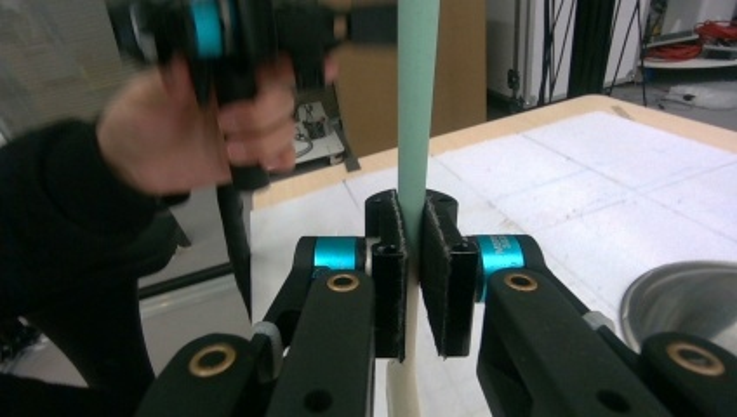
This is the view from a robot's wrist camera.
Need depth of point [464, 367] from the camera.
23.9 centimeters
What's the camera depth reading for point [595, 117]?
52.7 centimeters
Distance of point [249, 367] from the lens?
5.3 centimeters
Estimate, in the real 3D scene, the distance from point [718, 59] to point [478, 266].
312.8 centimeters
